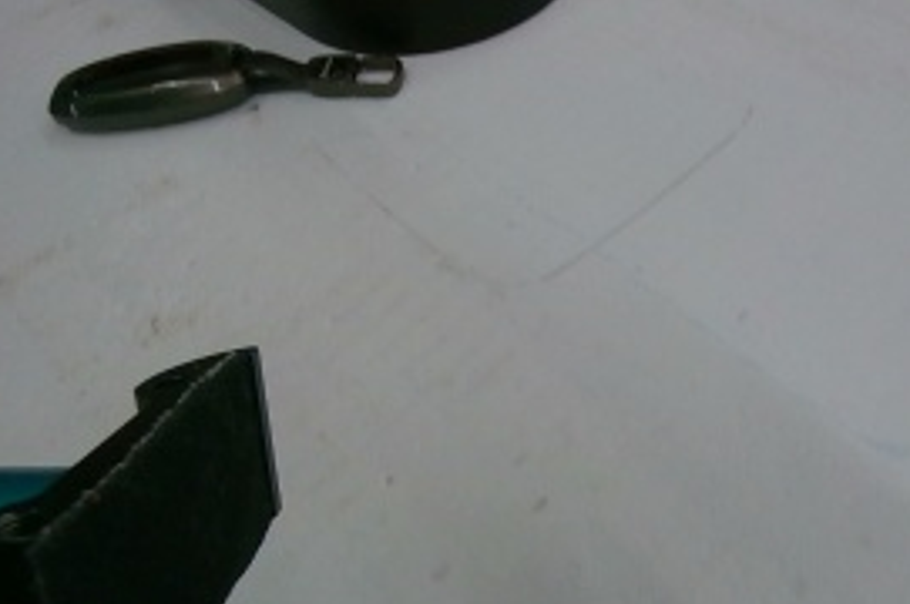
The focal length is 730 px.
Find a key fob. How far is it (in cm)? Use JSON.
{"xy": [162, 82], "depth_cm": 30.2}
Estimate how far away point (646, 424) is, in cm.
21.2
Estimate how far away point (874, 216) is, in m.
0.248
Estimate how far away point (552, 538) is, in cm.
19.6
